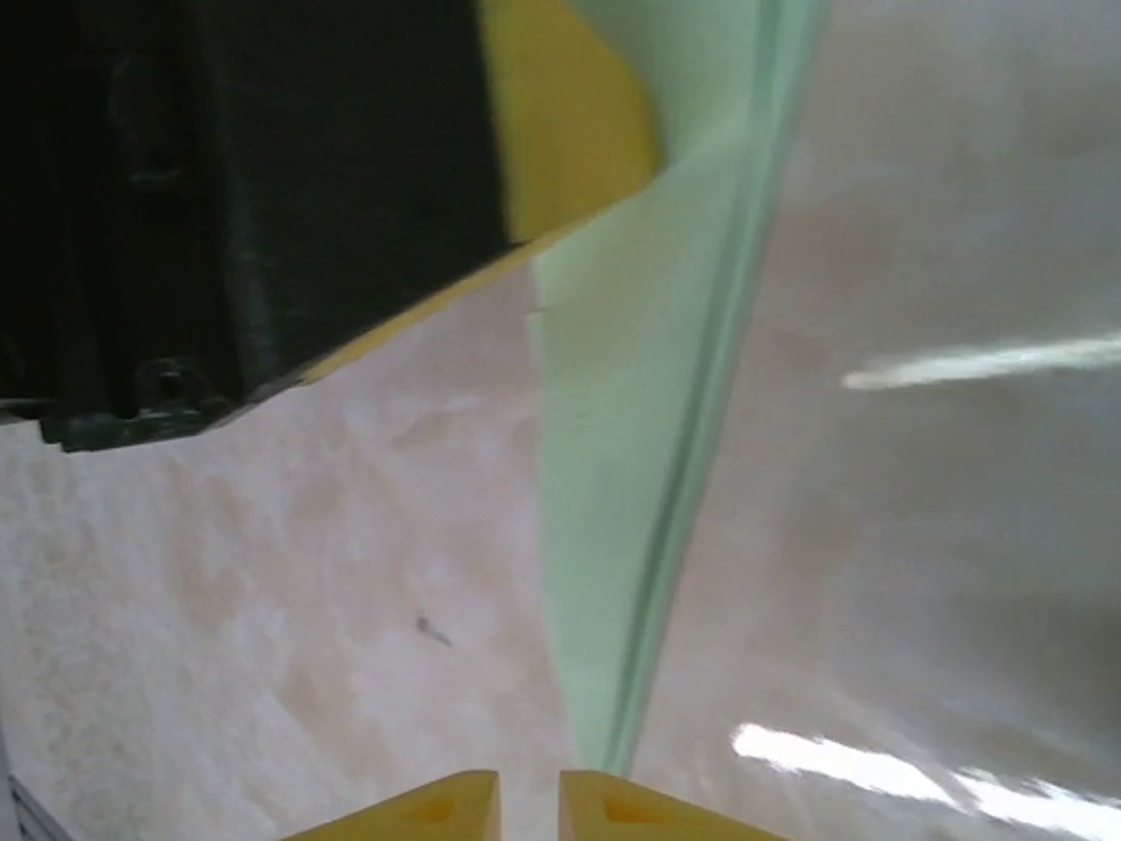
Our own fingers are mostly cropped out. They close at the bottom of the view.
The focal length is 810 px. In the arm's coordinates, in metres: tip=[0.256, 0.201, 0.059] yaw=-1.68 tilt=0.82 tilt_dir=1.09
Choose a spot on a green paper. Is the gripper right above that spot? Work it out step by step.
Green paper: at (646, 288)
Going straight down, the gripper lands at: (753, 685)
Error right in the image ≈ -0.021 m
Error up in the image ≈ 0.062 m
Image right, in the arm's axes = (cos(yaw), sin(yaw)) = (cos(-1.68), sin(-1.68)) = (-0.109, -0.994)
Image up, in the arm's axes = (-sin(yaw), cos(yaw)) = (0.994, -0.109)
Move = error right * image right + error up * image up = -0.021 * (-0.109, -0.994) + 0.062 * (0.994, -0.109) = (0.064, 0.014) m
Target = tip + move = (0.256, 0.201) + (0.064, 0.014) = (0.320, 0.215) m
Distance to move = sqrt(0.064^2 + 0.014^2) = 0.066 m
Lined up (within 0.02 m)? 0.066 >= 0.02, so no
